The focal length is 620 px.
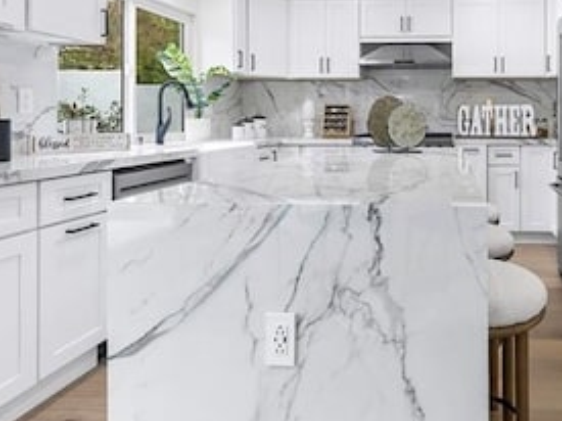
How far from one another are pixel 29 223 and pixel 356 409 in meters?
1.61

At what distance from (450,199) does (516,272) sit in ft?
1.64

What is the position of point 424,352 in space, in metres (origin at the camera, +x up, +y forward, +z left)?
(-0.30, 1.35, -0.31)

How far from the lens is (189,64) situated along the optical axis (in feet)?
15.9

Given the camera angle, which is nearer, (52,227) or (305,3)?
(52,227)

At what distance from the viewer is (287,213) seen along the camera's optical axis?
139cm

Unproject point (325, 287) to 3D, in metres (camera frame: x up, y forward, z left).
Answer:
(-0.16, 1.38, -0.10)

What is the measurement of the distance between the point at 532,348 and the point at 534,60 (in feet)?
10.9

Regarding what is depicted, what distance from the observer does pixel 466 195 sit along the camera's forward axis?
1.39 metres

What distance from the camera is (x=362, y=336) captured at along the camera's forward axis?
4.51ft

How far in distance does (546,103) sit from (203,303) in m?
5.15

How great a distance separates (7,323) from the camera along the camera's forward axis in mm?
2483

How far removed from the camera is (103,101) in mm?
4409

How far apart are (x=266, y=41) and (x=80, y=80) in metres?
2.07

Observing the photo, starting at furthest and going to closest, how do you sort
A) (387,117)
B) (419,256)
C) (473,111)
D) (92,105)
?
1. (473,111)
2. (92,105)
3. (387,117)
4. (419,256)

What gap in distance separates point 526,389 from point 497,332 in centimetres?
29

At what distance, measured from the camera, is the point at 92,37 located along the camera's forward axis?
10.9ft

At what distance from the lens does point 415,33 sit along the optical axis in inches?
219

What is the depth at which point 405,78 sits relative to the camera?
5.97 m

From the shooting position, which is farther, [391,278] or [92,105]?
[92,105]

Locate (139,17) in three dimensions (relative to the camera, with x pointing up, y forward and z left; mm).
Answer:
(1417, 4755, 986)

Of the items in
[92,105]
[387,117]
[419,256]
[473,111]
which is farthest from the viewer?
[473,111]
